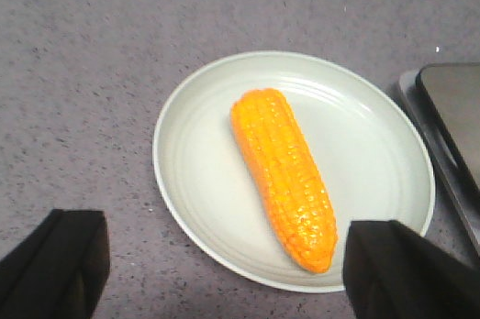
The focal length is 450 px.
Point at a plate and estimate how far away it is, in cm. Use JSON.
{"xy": [369, 153], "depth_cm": 34.6}
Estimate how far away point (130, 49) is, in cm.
38.8
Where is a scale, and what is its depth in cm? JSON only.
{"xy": [464, 107], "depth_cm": 35.3}
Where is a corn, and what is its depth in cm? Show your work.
Pixel: (267, 131)
Edges: (251, 90), (324, 271)
Span in the image = sqrt((324 - 251)**2 + (271 - 90)**2) = 195 px
Actual span ~ 13.2 cm
Distance = focal length * actual span / span in the image = 450 * 13.2 / 195 = 30.5 cm
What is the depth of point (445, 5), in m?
0.490
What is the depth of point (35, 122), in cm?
33.1
